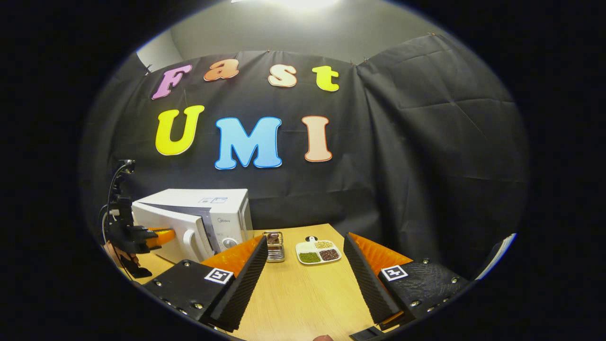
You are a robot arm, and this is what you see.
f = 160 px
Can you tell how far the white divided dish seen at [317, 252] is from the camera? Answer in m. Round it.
0.49m

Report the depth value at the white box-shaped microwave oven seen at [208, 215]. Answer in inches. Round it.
14in

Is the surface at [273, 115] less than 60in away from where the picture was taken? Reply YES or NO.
YES

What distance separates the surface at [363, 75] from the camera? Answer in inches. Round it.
33in

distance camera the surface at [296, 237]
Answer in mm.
646mm

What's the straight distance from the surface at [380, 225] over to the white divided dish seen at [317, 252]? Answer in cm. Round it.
52cm

